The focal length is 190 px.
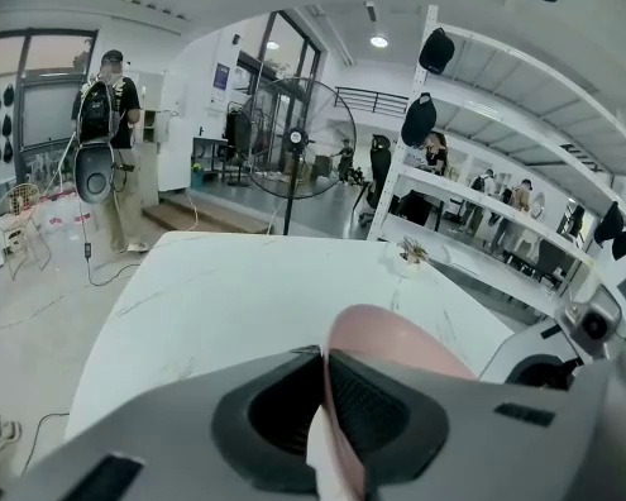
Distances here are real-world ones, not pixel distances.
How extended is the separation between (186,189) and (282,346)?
3267mm

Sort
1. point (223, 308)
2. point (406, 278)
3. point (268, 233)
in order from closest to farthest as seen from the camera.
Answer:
point (223, 308)
point (406, 278)
point (268, 233)

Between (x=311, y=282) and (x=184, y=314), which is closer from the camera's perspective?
(x=184, y=314)

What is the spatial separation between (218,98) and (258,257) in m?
4.051

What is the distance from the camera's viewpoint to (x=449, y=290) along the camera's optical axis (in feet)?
1.297

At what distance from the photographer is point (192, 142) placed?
2.415m

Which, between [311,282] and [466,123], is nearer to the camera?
[311,282]

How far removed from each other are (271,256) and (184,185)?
303.2 cm

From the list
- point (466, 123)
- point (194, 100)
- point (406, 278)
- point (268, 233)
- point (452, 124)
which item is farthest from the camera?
point (194, 100)

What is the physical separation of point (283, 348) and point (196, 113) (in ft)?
12.737

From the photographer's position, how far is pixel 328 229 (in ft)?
7.118

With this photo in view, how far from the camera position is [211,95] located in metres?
2.641

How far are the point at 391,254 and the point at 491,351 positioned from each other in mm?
339

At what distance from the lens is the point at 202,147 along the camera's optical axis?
2.903 metres

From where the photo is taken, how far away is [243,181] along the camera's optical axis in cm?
346.5

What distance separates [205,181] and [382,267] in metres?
3.671

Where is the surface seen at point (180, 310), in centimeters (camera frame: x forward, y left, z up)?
(21.3, 17.2, -7.6)

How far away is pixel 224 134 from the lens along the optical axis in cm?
325.0

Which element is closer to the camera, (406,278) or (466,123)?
(406,278)

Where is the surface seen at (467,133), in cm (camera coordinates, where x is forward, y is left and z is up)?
(100.0, -107.9, 84.9)

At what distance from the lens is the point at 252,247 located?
394 millimetres

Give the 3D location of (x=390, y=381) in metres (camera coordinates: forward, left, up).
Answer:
(0.064, -0.031, -0.053)

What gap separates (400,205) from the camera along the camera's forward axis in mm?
1878
